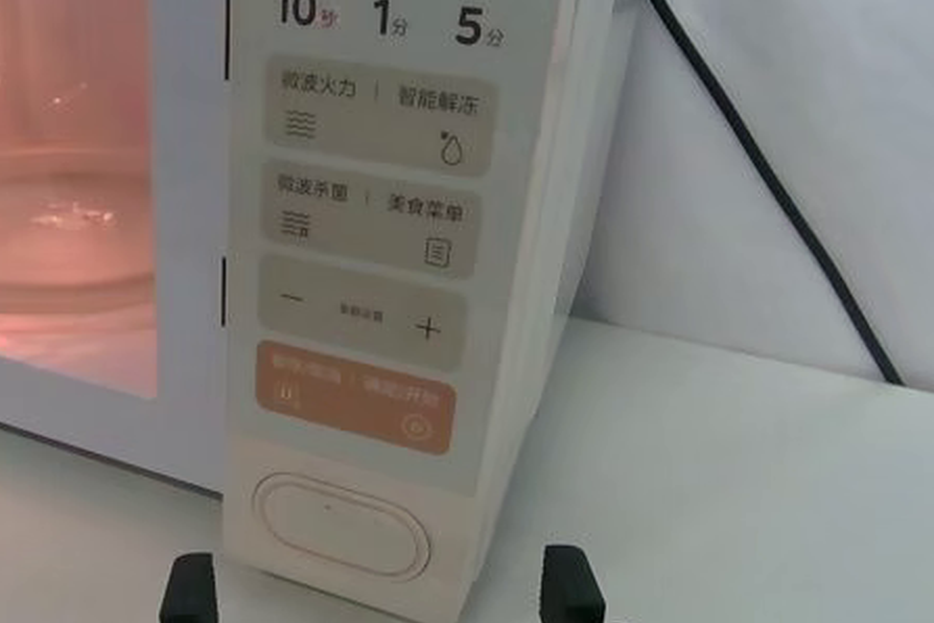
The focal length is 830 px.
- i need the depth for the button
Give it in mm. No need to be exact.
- Approximately 252 millimeters.
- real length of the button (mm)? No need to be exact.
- Approximately 57 millimeters.
